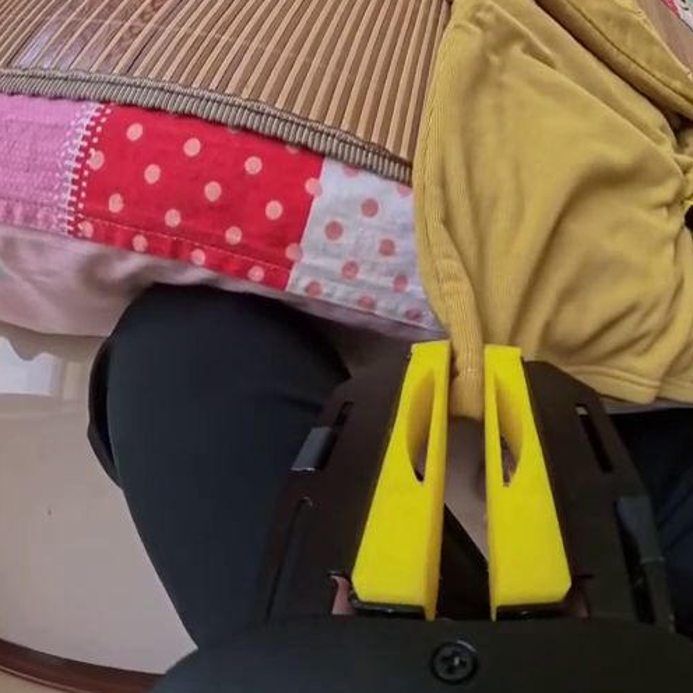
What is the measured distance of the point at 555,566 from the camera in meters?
0.056

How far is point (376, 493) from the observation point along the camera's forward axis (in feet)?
0.256

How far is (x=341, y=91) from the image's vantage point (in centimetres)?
17.8

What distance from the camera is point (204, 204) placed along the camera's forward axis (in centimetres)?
16.8

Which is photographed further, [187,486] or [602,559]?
[187,486]

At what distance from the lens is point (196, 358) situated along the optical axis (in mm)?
180

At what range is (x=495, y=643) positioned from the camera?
4.4 cm

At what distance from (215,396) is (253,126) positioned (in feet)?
0.382

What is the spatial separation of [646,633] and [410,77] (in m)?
0.248

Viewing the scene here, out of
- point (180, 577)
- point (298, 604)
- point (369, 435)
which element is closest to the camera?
point (298, 604)

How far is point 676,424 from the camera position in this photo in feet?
1.345

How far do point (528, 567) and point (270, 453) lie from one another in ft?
0.407

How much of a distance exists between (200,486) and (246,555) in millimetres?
33

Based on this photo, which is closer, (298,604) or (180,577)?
(298,604)

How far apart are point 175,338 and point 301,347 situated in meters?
0.062

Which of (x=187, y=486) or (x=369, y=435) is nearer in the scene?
(x=369, y=435)

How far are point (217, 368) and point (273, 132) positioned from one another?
0.347 feet

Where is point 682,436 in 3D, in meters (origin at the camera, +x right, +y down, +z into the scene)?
(0.452, 0.128, 0.398)

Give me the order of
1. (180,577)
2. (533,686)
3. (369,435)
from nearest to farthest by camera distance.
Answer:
(533,686) → (369,435) → (180,577)

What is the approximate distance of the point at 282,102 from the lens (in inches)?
6.61

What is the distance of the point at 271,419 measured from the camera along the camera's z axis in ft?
0.560

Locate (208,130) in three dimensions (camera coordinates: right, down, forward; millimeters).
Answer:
(-66, -92, 160)

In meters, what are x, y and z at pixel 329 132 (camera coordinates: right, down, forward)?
(-0.013, -0.098, 0.172)
